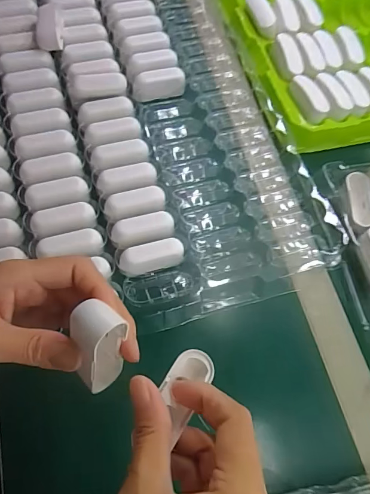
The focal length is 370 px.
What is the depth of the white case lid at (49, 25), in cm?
43.4
